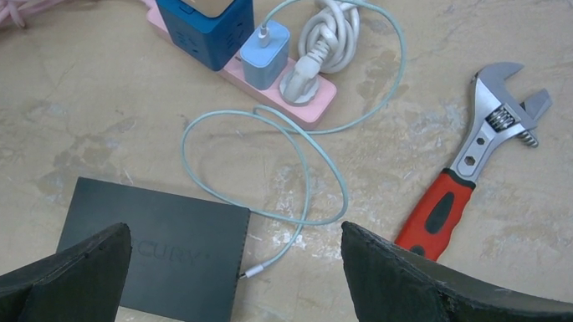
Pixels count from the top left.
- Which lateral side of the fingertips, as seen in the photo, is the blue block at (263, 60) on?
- right
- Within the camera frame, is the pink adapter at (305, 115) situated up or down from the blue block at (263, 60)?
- down
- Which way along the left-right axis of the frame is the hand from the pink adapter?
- left
